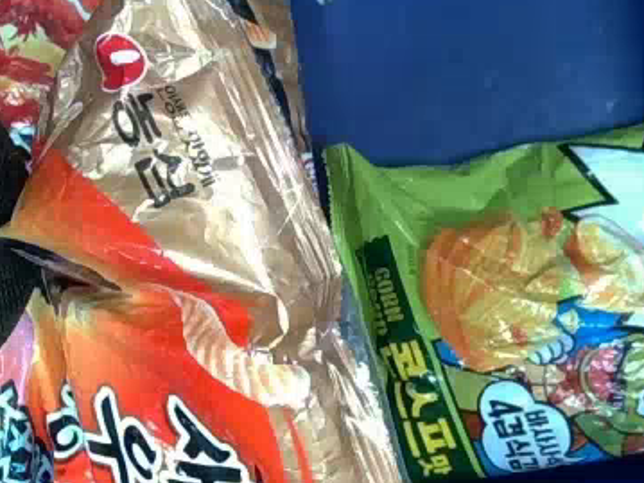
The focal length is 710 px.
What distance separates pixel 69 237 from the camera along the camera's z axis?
0.141m

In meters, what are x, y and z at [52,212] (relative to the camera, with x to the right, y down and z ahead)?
(-0.055, -0.006, 0.141)

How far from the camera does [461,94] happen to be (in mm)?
233

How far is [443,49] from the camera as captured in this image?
23.2 centimetres

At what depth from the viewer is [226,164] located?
0.136 m

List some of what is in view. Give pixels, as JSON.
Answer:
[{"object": "green bag", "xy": [610, 289]}]

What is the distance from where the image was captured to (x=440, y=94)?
23.3 centimetres

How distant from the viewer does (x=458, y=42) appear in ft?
0.761

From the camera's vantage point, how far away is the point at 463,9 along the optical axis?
9.10 inches

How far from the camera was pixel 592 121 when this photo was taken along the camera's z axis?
0.763 ft
